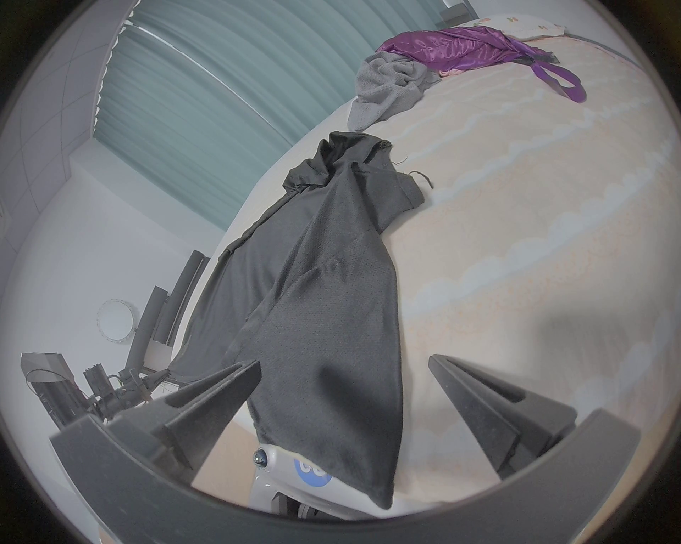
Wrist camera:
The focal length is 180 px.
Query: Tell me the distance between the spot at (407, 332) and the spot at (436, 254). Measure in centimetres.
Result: Somewhere around 5.1 cm.
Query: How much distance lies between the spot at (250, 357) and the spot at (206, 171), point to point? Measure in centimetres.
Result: They're about 229.5 cm apart.
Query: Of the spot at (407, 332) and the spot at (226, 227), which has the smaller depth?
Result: The spot at (407, 332) is closer to the camera.
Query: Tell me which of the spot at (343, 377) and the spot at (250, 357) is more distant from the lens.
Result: The spot at (250, 357), by depth.
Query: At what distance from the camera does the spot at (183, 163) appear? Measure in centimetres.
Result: It's 144.1 cm away.
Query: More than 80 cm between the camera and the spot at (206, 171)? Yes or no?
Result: Yes
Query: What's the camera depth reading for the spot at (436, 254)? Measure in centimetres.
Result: 10.6 cm or so.
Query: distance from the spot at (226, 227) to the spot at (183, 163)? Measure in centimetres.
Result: 102.4 cm or so.
